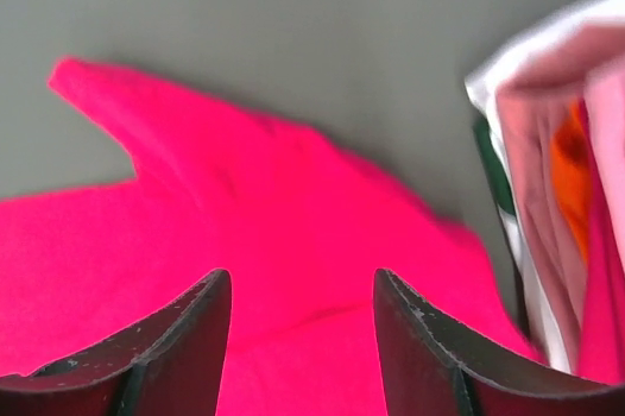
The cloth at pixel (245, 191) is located 0.131 meters from the end effector's fingertips.
